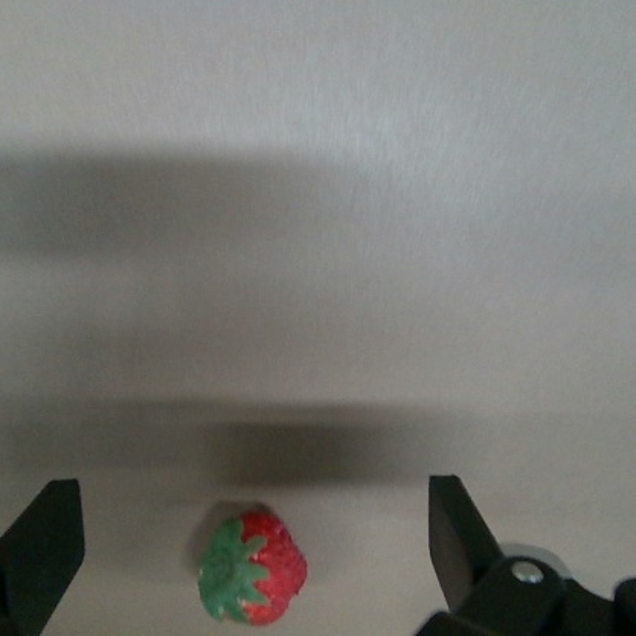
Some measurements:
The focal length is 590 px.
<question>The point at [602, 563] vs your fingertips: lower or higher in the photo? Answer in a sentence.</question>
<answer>The point at [602, 563] is lower in the photo.</answer>
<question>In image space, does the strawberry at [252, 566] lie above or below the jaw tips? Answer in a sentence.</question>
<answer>In the photo, the strawberry at [252, 566] is below the jaw tips.</answer>
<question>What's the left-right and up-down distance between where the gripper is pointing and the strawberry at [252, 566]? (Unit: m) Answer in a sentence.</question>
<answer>Shift 0.002 meters to the left and 0.028 meters down.</answer>
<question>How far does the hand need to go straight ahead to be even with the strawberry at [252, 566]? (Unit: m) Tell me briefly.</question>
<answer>Something like 0.006 meters.</answer>
